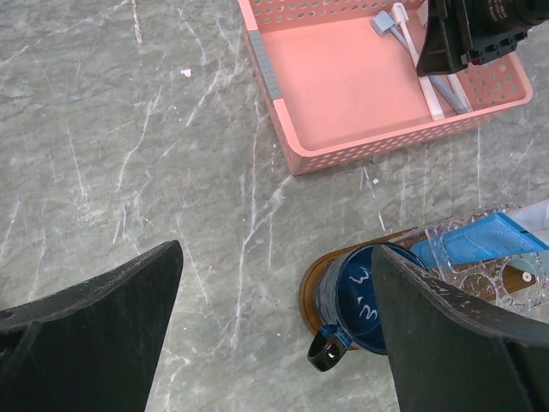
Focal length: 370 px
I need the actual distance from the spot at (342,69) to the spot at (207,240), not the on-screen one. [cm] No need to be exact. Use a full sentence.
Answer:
The spot at (207,240) lies at a distance from the spot at (342,69) of about 28 centimeters.
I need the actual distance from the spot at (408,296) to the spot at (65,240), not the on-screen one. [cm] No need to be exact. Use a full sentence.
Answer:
The spot at (65,240) lies at a distance from the spot at (408,296) of about 37 centimeters.
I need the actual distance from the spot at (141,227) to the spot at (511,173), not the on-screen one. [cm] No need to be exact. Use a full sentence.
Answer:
The spot at (511,173) lies at a distance from the spot at (141,227) of about 46 centimeters.
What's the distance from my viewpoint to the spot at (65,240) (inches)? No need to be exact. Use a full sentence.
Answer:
The depth of the spot at (65,240) is 15 inches.
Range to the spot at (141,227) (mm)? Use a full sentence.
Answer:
The z-distance from the camera to the spot at (141,227) is 392 millimeters.
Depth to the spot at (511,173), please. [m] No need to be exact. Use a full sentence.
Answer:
In camera coordinates, the spot at (511,173) has a depth of 0.47 meters.
